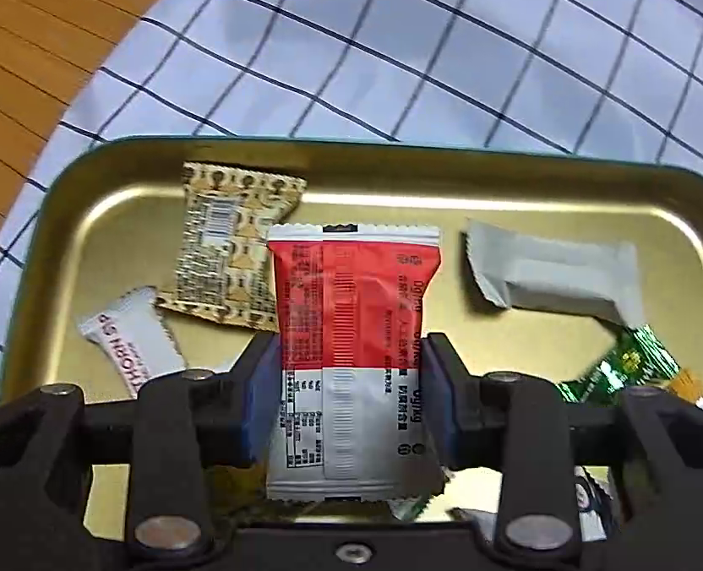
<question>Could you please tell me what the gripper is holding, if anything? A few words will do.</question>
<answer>A red and silver-white packet</answer>
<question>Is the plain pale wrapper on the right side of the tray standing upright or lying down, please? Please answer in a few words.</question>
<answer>Lying down</answer>
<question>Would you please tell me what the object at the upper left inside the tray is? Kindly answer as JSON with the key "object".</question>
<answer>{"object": "beige patterned wrapped packet with a barcode"}</answer>
<question>How far away does the red-and-white sachet at (351, 318) sit from the point where this was shot, in millimeters? Return JSON.</question>
<answer>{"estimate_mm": 150}</answer>
<question>If I'm looking through this camera, how far away is the spot at (117, 179), in millimeters? Return JSON.</question>
<answer>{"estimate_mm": 260}</answer>
<question>Tell me the distance from the camera to the spot at (170, 64). Answer in millimeters. Return JSON.</question>
<answer>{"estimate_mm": 295}</answer>
